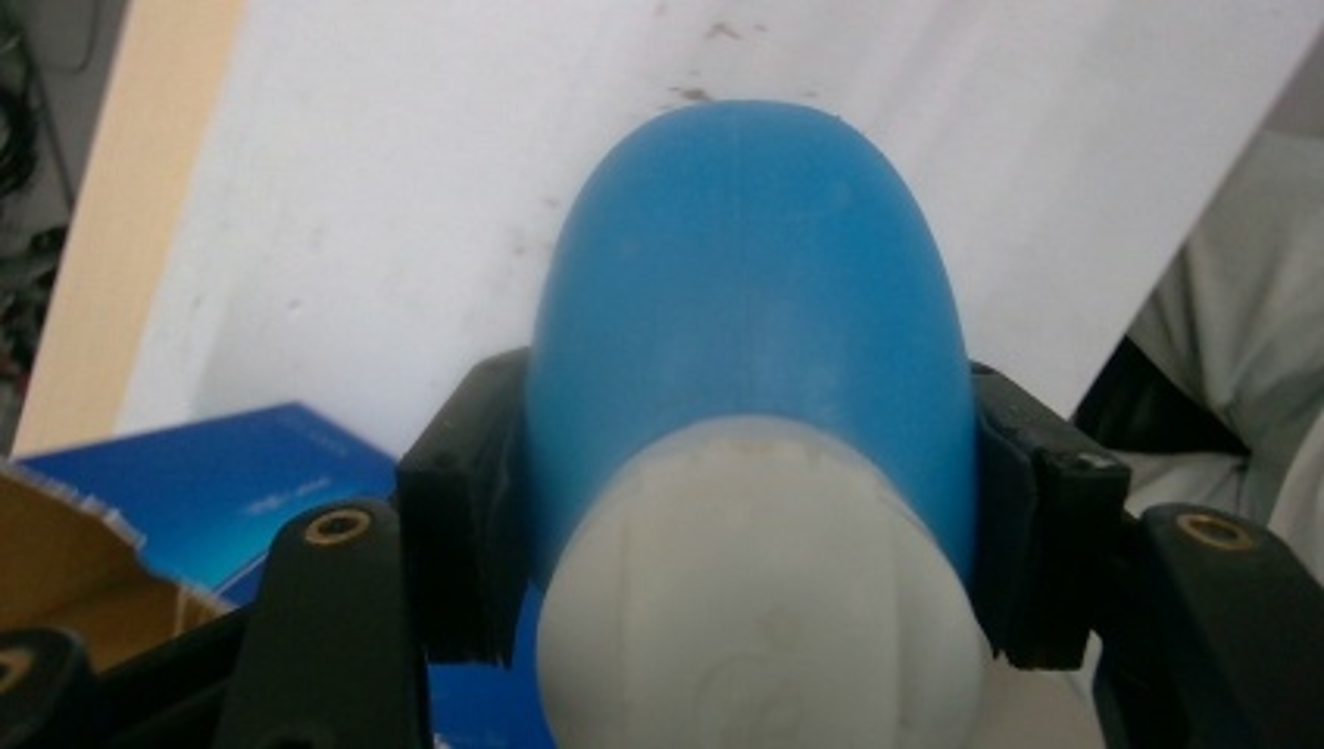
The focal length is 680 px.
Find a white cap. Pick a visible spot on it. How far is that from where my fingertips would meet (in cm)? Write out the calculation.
Where the fingertips would meet: pixel (720, 420), depth ≈ 11.4 cm
White cap: pixel (757, 622), depth ≈ 5.7 cm
Forward = object depth - fingertip depth = 5.7 - 11.4 = -5.7 cm
Right of the fingertips ≈ -0.2 cm
Down from the fingertips ≈ 1.3 cm
Total distance = √(forward² + right² + down²) = √((-5.7)² + (-0.2)² + 1.3²) = 5.8 cm
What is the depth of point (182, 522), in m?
0.27
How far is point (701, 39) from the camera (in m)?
0.34
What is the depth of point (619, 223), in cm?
8.7
